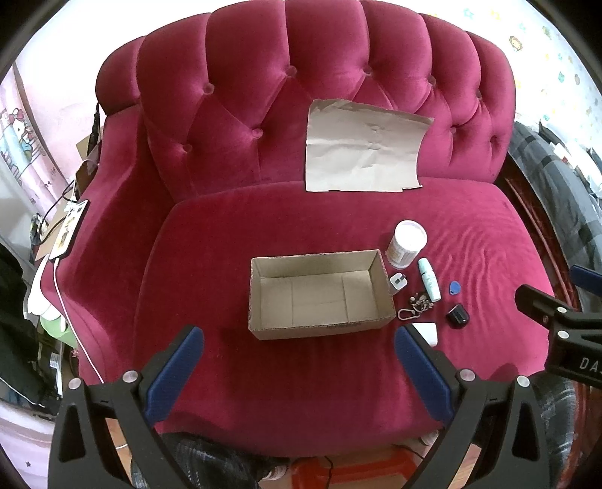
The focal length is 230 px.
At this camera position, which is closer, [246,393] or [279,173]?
[246,393]

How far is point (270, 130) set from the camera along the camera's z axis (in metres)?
0.475

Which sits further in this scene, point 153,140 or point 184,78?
point 153,140

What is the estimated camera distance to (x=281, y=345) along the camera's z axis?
1.183 feet

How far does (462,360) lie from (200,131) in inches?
29.22

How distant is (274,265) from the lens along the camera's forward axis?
38.1cm

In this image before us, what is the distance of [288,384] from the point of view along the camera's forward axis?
32.8 centimetres

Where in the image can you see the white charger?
[428, 331]

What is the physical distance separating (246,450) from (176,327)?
0.851ft

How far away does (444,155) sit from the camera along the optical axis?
0.510m

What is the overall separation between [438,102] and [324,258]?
50.9 cm

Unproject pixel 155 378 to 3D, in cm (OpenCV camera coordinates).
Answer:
(-5.3, 4.5, 6.6)

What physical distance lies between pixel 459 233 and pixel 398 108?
33.2 cm

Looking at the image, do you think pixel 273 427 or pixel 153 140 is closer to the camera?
pixel 273 427

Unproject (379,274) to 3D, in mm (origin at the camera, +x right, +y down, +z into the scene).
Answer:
(136, 24, 363)

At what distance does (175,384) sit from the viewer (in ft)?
0.253

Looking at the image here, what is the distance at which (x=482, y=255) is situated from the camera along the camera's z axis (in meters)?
0.415

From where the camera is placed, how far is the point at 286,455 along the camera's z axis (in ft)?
0.914
